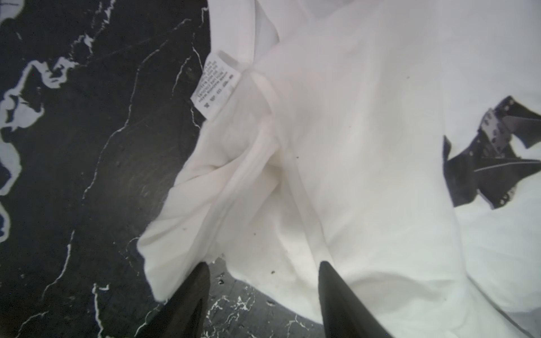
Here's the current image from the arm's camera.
(1) Judging by the image, how wide do you think the small sewn label is?
(A) 2.3 inches
(B) 1.4 inches
(C) 0.9 inches
Solution: C
(2) How far away does the table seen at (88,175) sit from the point where this was shot?
(A) 5.0 inches
(B) 8.7 inches
Solution: A
(3) What is the real-world size of the small sewn label at its longest?
(A) 2.4 inches
(B) 1.2 inches
Solution: B
(4) Find the distance between the table and the small sewn label seen at (214,85).
(A) 4.0 inches
(B) 7.0 inches
(C) 2.3 inches
(D) 12.0 inches
Solution: A
(5) Say the depth of the small sewn label.
(A) 4.5 inches
(B) 20.0 inches
(C) 9.5 inches
Solution: A
